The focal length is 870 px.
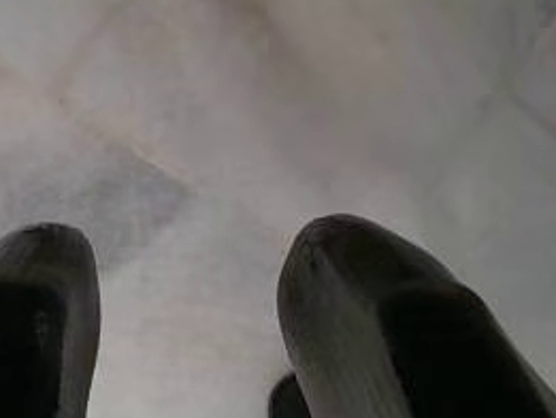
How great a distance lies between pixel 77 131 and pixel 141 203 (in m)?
0.078

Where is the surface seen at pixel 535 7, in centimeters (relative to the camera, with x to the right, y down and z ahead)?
(19.1, -15.2, 69.1)

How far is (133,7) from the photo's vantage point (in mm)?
681

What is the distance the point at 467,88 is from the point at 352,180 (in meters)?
0.110

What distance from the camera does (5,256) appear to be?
0.082 meters

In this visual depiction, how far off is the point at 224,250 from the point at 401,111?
0.171m

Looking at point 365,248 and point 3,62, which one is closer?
point 365,248

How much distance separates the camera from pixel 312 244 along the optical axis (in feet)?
0.323

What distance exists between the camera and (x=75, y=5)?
680 mm

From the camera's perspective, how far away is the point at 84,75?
0.677 meters

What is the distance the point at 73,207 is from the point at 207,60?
0.514ft

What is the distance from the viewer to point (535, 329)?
681 mm

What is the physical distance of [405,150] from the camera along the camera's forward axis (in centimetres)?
68.2

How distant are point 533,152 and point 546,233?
0.200ft

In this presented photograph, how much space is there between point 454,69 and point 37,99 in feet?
1.063

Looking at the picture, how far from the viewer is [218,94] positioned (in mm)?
680

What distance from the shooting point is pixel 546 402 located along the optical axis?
0.071 meters

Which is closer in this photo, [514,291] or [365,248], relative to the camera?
[365,248]

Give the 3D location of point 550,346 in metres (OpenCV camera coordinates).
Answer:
(0.197, 0.101, 0.681)

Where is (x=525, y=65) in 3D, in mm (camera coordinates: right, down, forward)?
(182, -108, 689)
